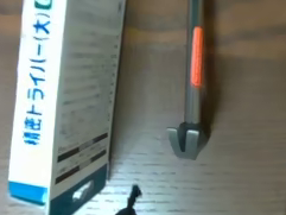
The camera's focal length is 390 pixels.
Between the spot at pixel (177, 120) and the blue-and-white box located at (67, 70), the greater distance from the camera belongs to the spot at pixel (177, 120).
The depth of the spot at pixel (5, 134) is 0.29 metres.
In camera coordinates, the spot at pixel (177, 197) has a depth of 0.27 metres.
